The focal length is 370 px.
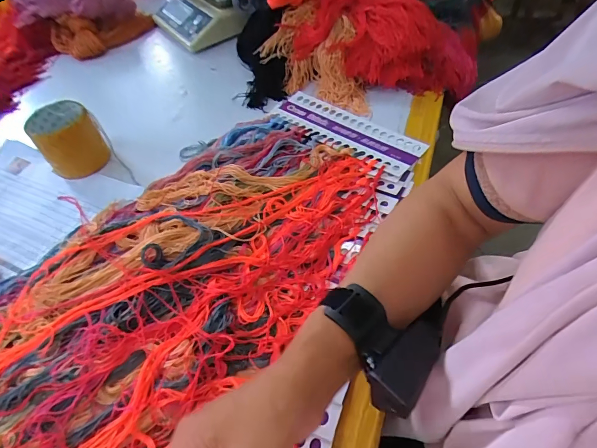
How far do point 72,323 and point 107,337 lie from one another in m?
0.047

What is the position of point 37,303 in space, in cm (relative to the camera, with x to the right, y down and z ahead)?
(-27.1, 8.3, 38.0)

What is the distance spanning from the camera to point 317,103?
1.969ft

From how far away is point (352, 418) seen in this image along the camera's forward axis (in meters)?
0.316

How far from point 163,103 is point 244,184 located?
351mm

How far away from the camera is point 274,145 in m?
0.518

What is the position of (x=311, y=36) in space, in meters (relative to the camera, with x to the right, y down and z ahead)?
(0.022, -0.321, 0.627)

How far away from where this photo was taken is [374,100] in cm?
60.0

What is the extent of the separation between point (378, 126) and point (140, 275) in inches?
15.24

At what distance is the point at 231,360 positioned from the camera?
13.57 inches

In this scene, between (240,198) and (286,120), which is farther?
(286,120)

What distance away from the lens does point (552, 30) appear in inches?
80.13

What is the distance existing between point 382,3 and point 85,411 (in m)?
0.671

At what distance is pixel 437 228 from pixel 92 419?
1.105 ft

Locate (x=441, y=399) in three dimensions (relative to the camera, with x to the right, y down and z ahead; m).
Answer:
(0.105, 0.129, 0.268)

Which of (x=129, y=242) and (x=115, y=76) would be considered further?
(x=115, y=76)

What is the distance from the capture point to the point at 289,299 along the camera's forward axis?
378 millimetres

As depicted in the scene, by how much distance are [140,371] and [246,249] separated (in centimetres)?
16.0

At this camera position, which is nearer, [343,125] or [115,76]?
[343,125]

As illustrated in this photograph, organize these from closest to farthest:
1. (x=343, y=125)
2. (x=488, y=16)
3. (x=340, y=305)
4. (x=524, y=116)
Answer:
(x=524, y=116) < (x=340, y=305) < (x=343, y=125) < (x=488, y=16)

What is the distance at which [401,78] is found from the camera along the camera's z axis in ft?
1.910

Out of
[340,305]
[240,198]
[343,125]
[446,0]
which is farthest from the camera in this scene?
[446,0]

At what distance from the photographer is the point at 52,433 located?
0.991 ft
